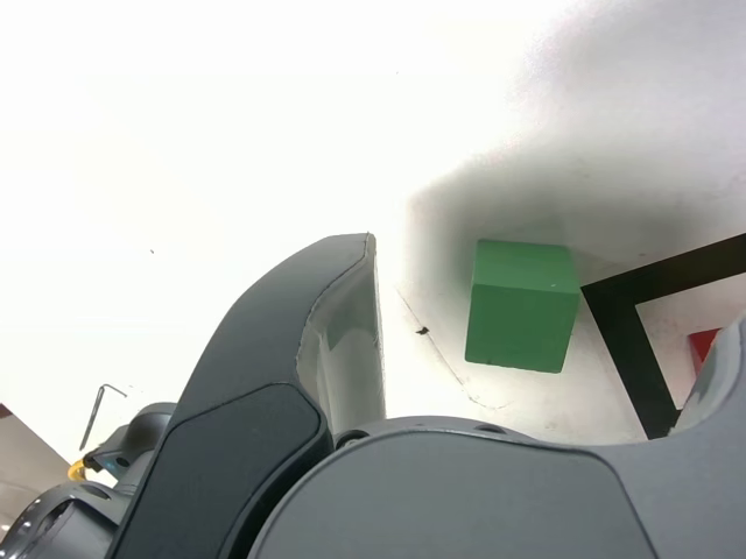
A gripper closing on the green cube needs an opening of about 4 cm.
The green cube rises 4 cm from the table.
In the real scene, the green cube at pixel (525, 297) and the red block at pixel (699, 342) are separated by 10 cm, point to point.
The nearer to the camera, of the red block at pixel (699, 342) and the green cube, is the green cube.
